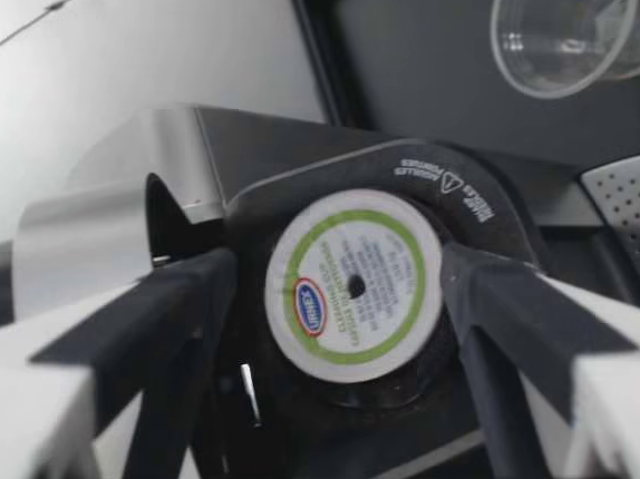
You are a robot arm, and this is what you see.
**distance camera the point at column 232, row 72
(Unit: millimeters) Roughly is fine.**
The distance between the lens and the point at column 232, row 72 is 678 millimetres.

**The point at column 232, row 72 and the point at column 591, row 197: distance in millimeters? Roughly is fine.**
The point at column 232, row 72 and the point at column 591, row 197 sit about 386 millimetres from each other.

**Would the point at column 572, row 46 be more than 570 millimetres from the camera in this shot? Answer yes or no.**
no

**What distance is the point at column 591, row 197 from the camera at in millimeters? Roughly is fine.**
The estimated depth of the point at column 591, row 197 from the camera is 408 millimetres.

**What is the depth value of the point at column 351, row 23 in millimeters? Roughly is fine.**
The photo places the point at column 351, row 23 at a depth of 636 millimetres.

